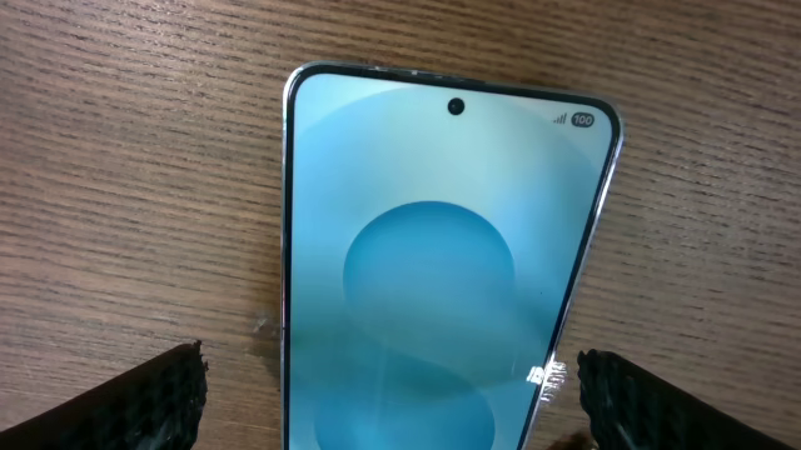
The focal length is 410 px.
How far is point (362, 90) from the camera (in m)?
0.083
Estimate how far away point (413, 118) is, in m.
0.085
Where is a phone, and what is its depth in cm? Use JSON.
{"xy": [448, 168], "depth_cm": 8.9}
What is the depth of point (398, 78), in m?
0.084
